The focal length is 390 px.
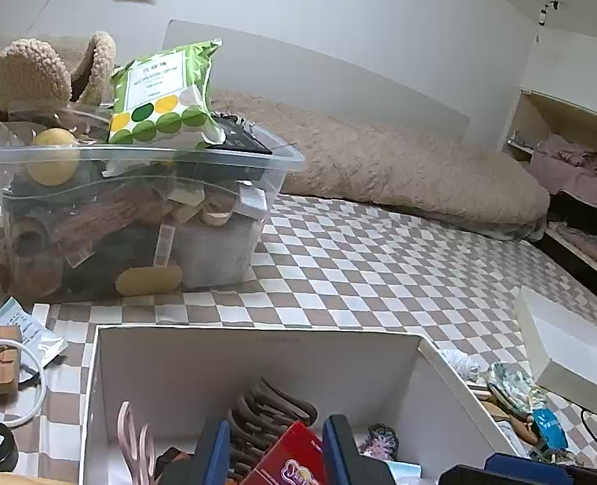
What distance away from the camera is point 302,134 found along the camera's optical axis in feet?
3.405

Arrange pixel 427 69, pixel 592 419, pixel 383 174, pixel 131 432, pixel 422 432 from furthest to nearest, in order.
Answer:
pixel 427 69, pixel 383 174, pixel 592 419, pixel 422 432, pixel 131 432

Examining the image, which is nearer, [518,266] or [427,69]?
[518,266]

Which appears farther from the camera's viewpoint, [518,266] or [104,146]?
[518,266]

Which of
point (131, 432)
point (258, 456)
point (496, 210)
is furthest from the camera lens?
point (496, 210)

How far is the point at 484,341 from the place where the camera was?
606 millimetres

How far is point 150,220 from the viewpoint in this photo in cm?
43.3

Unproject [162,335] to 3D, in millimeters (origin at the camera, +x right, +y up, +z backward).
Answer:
(-89, -59, -242)

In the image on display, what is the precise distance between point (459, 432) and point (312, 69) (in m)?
1.201

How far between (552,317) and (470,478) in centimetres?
82.9

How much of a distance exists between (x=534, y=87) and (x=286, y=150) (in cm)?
150.1

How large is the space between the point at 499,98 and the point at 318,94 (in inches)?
33.18

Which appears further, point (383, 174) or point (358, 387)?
point (383, 174)

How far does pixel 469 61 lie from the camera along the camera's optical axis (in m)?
1.367

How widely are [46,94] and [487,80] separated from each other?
5.282 feet

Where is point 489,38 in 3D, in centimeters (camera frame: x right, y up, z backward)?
(78.6, 89.3, -134.1)

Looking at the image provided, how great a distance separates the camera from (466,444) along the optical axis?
0.824 feet

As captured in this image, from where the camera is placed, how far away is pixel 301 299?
56.1cm

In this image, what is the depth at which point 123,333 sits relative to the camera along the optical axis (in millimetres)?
231

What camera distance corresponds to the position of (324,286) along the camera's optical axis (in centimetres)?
61.5

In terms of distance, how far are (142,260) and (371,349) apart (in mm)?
298

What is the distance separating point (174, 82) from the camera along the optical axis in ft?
1.257

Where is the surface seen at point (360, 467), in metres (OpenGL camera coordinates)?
(0.016, -0.053, -0.083)
